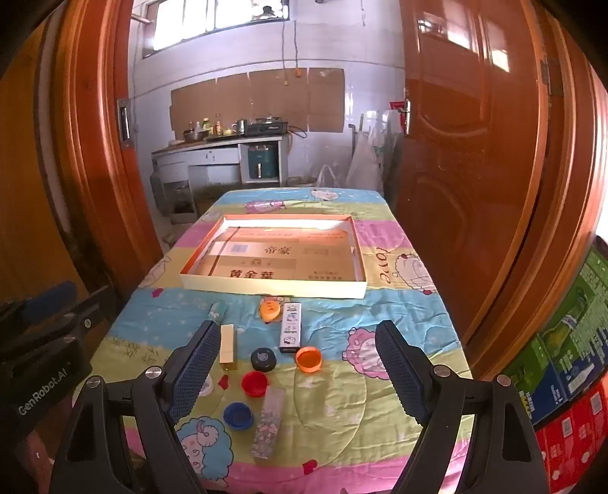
what is the distance from camera to the surface at (145, 188) minus the distance to the surface at (124, 350)
A rough figure will do. Answer in a sentence. Answer: The camera's distance to the surface at (145, 188) is greater than its distance to the surface at (124, 350) by 2.1 m.
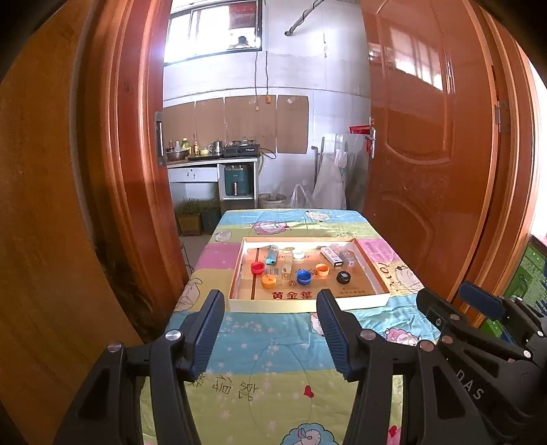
what is the distance from camera to the surface at (285, 102) minus the distance to the surface at (180, 309)
A rough figure will do. Answer in a sentence. Answer: The camera's distance to the surface at (285, 102) is greater than its distance to the surface at (180, 309) by 1.5 m.
